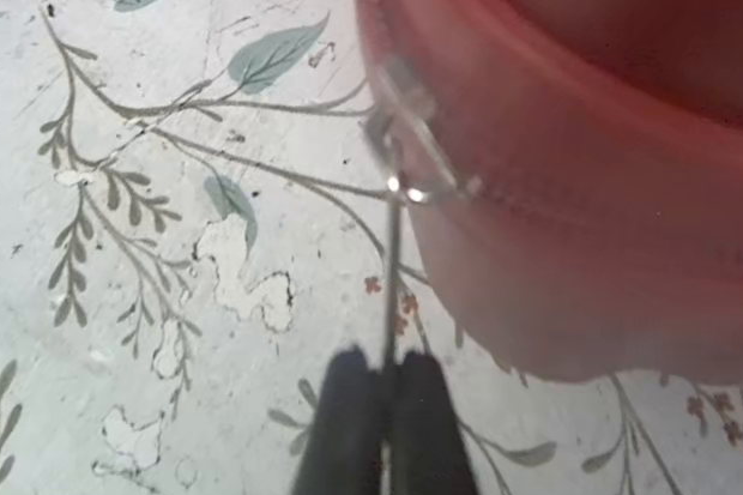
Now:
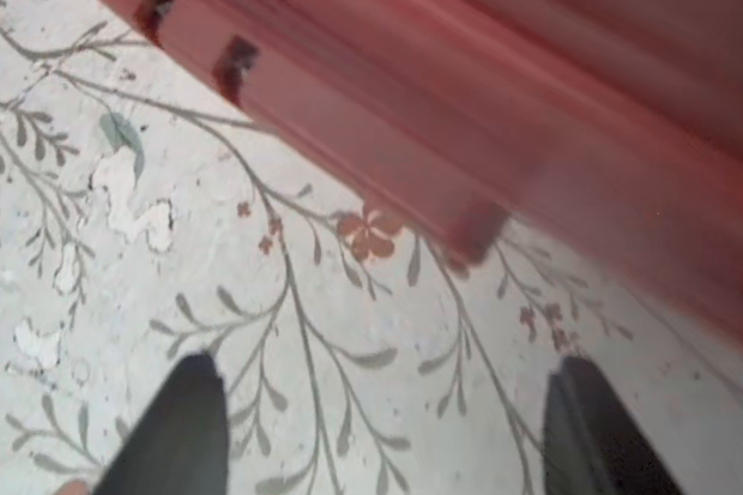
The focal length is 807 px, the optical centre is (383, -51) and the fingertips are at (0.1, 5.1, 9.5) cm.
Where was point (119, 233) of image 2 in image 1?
[229, 308]
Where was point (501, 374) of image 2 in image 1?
[674, 471]
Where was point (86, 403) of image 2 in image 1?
out of view
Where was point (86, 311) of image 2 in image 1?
[192, 398]
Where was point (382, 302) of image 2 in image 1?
[535, 390]
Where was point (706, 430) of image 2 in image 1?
out of view
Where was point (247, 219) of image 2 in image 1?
[376, 296]
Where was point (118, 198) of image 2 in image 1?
[227, 269]
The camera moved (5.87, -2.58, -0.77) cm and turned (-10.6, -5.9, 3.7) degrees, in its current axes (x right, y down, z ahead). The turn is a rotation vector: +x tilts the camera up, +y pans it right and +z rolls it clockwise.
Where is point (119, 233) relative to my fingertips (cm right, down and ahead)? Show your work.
Same point in image 1: (229, 308)
Lens distortion: small
With the camera's turn undone = (229, 308) rotated by (10.6, 5.9, -3.7) degrees = (338, 144)
Disparity in x = 338 − 119 = 219 px
Pixels from centre = 338 − 383 = -45 px
Depth = (focal length × move right − pixels from centre × move ahead) ÷ disparity = (807 × 5.87 − (-45) × (-0.77)) ÷ 219 = (4737.09 − 34.65) ÷ 219 = 4702.44 ÷ 219 = 21.5 cm
Right of the camera ≈ -7.1 cm
Down from the camera ≈ 7.1 cm
Offset = (right, down, depth) − fingertips = (-7.1, 7.1, 21.5) − (0.1, 5.1, 9.5) = (-7.2, 2.0, 12.0) cm
Between the fingers? no
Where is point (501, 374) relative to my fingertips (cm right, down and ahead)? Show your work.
Same point in image 1: (674, 471)
Lens distortion: small
With the camera's turn undone = (674, 471) rotated by (10.6, 5.9, -3.7) degrees = (767, 276)
Disparity in x = 767 − 501 = 266 px
Pixels from centre = 767 − 383 = 384 px
Depth = (focal length × move right − pixels from centre × move ahead) ÷ disparity = (807 × 5.87 − 384 × (-0.77)) ÷ 266 = (4737.09 − (-295.68)) ÷ 266 = 5032.77 ÷ 266 = 18.9 cm
Right of the camera ≈ 2.8 cm
Down from the camera ≈ 9.3 cm
Offset = (right, down, depth) − fingertips = (2.8, 9.3, 18.9) − (0.1, 5.1, 9.5) = (2.7, 4.2, 9.4) cm
Between the fingers? no
